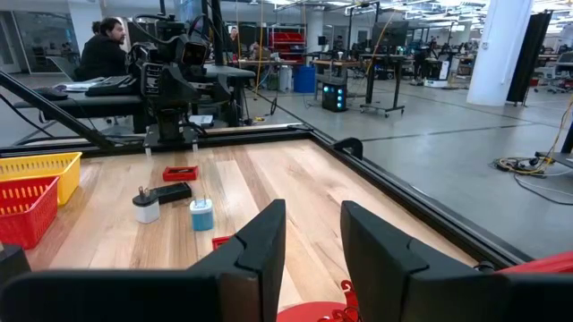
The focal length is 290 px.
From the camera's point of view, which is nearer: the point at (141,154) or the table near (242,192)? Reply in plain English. When the point at (141,154) and the table near (242,192) are compared by distance to the camera, the closer is the table near (242,192).
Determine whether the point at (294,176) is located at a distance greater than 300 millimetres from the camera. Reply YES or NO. YES
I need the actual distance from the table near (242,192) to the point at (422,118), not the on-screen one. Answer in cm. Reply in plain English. Between the table near (242,192) and the point at (422,118), the distance is 453.1 centimetres.
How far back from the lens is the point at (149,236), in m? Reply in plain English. The camera sees the point at (149,236) at a depth of 0.391 metres.
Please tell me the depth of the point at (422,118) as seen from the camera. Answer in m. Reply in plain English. The point at (422,118) appears at a camera distance of 4.442 metres.
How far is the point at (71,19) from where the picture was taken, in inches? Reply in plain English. The range from the camera to the point at (71,19) is 150.1 inches.
